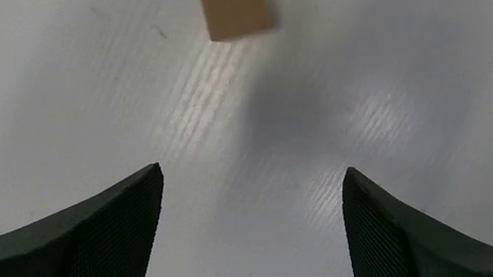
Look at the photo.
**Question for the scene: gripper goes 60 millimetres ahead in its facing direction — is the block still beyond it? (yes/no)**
Yes.

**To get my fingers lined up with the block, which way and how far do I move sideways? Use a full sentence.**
The horizontal offset in the image from the tool tip to the block is 10 millimetres left.

